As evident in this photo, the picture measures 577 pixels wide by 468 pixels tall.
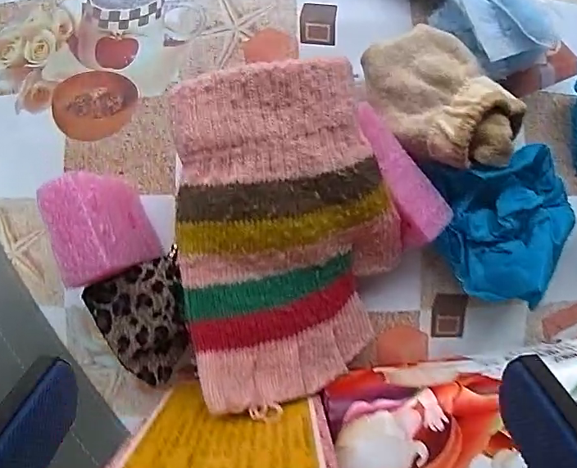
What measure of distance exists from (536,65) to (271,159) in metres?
0.187

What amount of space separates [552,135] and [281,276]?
0.186m

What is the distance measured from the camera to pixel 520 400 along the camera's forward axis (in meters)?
0.098

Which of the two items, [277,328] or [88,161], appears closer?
[277,328]

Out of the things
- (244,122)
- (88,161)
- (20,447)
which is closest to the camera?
(20,447)

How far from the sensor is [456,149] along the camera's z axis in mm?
218

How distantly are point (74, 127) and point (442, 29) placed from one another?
21.3cm

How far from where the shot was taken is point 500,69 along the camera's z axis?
0.241 meters

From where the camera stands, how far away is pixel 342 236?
219 mm

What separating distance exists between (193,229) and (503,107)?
6.01 inches

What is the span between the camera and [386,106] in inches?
9.44

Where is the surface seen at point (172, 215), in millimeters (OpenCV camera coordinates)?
(-62, -10, 265)

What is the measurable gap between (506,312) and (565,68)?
6.12 inches

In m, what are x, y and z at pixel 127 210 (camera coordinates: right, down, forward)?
(-0.079, -0.011, 0.239)

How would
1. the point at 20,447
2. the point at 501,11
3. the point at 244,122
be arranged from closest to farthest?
the point at 20,447, the point at 244,122, the point at 501,11

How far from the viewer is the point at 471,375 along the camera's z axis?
0.719ft

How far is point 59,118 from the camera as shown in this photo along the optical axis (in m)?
0.263

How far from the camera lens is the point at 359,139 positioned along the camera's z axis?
20.5cm

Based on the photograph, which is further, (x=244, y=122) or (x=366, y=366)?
(x=366, y=366)

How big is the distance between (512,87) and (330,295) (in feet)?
0.543

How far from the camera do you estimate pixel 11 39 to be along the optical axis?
261mm

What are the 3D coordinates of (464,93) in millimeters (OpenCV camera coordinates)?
(82, -65, 218)

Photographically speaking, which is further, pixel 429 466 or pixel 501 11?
pixel 501 11
